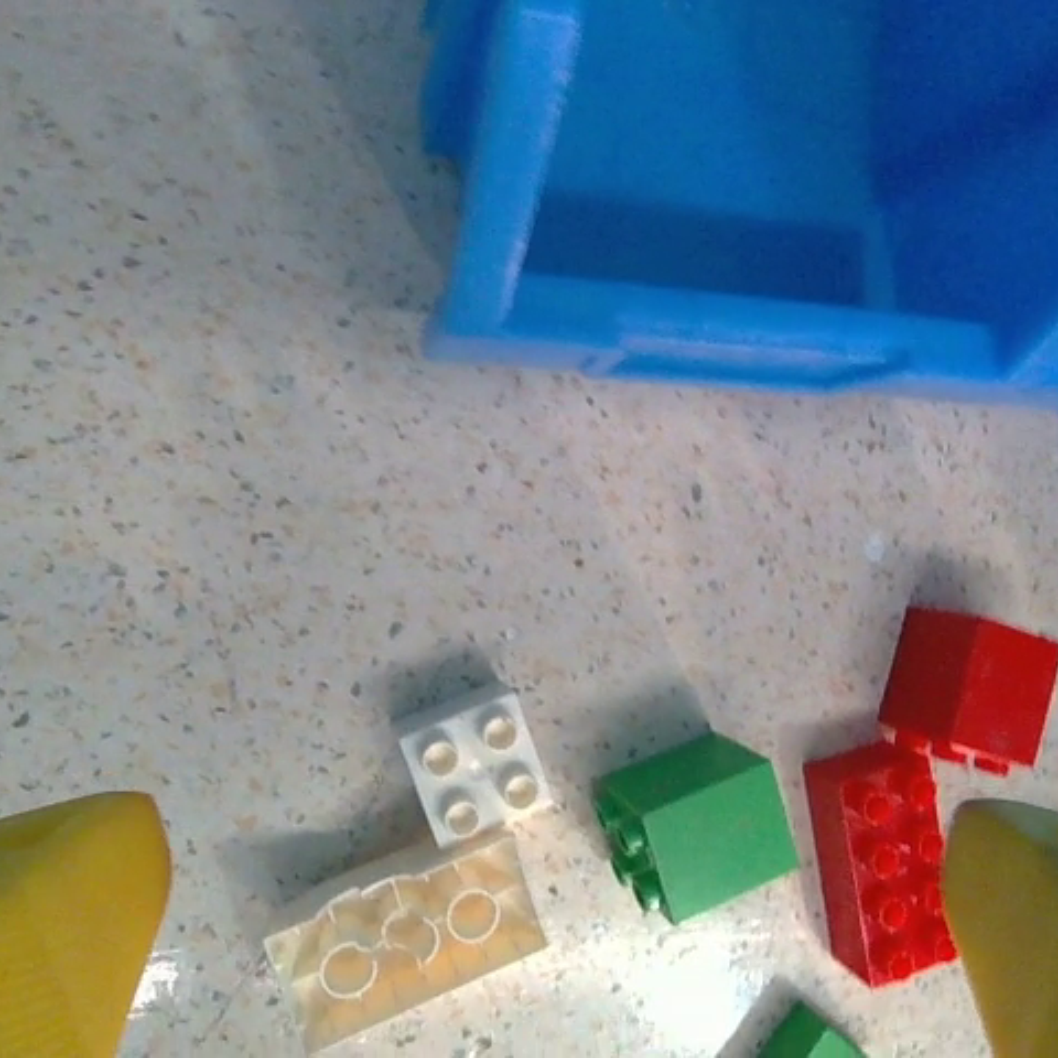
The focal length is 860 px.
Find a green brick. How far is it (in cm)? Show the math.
Location: (702, 823)
Edges: (667, 750), (726, 902)
Size in the image = √((726 - 667)² + (902 - 750)²) = 163 px
True size ≈ 4.3 cm
Distance = focal length × true size / size in the image = 860 × 4.3 / 163 = 22.7 cm
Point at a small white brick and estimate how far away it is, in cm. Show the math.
Location: (477, 765)
Edges: (450, 702), (497, 823)
Size in the image = √((497 - 450)² + (823 - 702)²) = 130 px
True size ≈ 3.3 cm
Distance = focal length × true size / size in the image = 860 × 3.3 / 130 = 21.8 cm
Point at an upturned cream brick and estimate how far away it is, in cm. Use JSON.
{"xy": [404, 942], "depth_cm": 21.0}
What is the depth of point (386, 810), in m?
0.23
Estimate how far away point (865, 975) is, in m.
0.25
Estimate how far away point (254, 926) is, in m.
0.22
